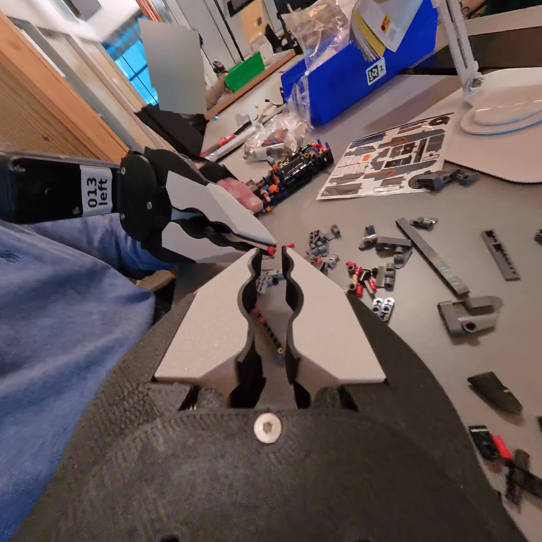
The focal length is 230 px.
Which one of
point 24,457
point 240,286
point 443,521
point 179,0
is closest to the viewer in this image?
point 443,521

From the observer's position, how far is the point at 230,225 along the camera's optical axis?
0.16m

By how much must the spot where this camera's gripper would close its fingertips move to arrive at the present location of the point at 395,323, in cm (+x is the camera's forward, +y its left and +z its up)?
(3.5, -10.2, -5.8)

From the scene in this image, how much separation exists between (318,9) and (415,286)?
0.56m

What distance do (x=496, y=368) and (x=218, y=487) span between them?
183 millimetres

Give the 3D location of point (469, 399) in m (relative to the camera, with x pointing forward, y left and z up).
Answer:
(0.140, -0.122, -0.079)

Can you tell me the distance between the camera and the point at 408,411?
56 millimetres

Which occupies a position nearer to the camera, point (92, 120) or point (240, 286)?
point (240, 286)

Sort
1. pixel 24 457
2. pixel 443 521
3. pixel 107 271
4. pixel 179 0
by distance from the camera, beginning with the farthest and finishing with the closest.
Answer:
pixel 179 0 → pixel 107 271 → pixel 24 457 → pixel 443 521

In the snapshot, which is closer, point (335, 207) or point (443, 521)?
point (443, 521)

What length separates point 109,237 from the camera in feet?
1.23

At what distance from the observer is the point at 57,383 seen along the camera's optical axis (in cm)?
21.4

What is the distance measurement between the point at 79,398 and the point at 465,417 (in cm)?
31.2

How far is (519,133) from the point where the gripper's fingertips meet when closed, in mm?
301

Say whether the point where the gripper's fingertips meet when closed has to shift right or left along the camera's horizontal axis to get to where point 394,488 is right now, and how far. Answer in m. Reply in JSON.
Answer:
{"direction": "right", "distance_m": 0.022}

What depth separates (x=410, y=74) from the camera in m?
0.49

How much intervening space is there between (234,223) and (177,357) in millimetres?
107

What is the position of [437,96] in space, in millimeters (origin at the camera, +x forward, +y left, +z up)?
(360, -265, 276)

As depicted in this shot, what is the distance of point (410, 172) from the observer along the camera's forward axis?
283 mm

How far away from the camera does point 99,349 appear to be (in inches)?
9.85

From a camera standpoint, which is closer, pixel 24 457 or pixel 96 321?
pixel 24 457

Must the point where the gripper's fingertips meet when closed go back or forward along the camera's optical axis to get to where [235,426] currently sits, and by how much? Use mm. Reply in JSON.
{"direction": "back", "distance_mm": 103}

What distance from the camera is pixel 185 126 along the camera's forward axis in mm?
1203

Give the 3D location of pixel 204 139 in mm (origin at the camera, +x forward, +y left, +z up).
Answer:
(1247, 366, 720)

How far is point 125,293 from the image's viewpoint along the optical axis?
1.122ft

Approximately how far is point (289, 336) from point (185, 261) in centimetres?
13.6

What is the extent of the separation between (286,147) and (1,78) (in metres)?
0.64
